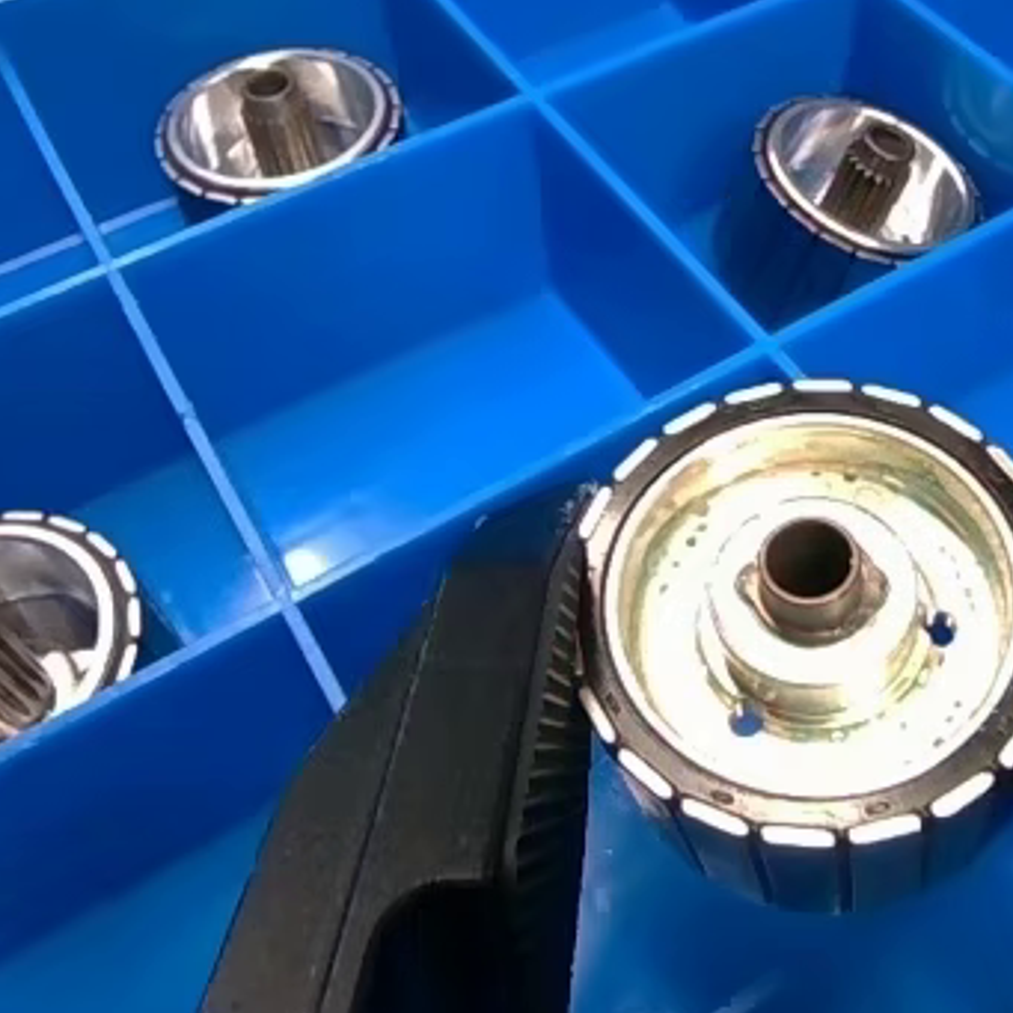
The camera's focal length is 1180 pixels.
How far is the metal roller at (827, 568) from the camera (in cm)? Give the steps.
True span ≈ 3.9 cm
Endpoints: (824, 381), (833, 910)
Span in the image = √((833 - 824)² + (910 - 381)²) = 529 px
Depth = focal length × true span / span in the image = 1180 × 3.9 / 529 = 8.7 cm
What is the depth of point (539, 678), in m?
0.070
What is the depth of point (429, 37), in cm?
17.4
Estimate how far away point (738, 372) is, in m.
0.130
